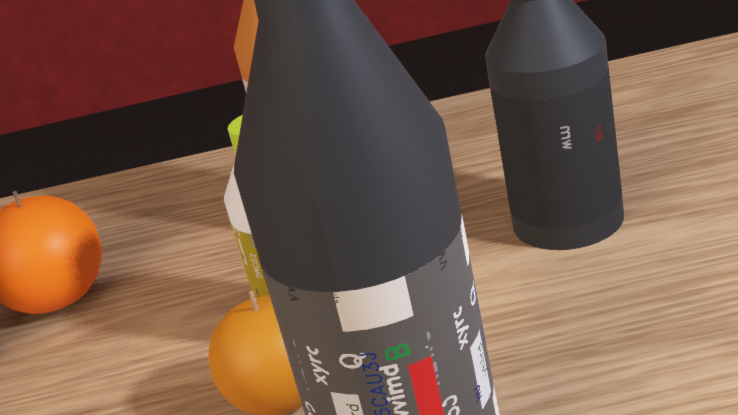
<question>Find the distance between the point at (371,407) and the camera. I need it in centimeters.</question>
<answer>41</answer>
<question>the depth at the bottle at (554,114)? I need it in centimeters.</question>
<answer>61</answer>
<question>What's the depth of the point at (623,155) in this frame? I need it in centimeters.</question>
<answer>73</answer>
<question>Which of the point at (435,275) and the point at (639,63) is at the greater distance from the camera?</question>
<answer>point at (639,63)</answer>
